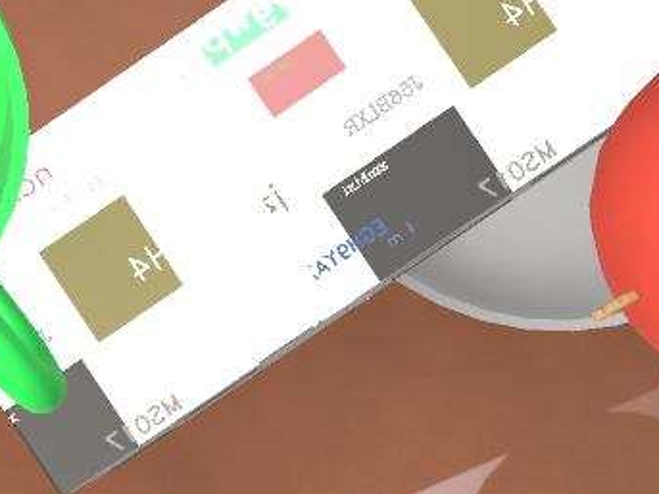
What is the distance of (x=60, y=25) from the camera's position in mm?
652

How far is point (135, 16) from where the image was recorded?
656 mm

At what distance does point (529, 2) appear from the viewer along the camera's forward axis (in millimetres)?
524

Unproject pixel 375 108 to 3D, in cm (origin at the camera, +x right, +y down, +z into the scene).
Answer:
(1.0, -3.1, 52.6)

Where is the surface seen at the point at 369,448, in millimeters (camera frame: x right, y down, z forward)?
(11, 53, 611)

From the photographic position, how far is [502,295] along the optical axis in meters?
0.62

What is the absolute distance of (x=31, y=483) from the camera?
0.60 meters

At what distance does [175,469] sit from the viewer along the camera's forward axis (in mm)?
603

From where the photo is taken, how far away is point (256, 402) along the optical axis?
2.010ft

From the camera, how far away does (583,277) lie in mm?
628

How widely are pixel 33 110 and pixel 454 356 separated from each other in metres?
0.13
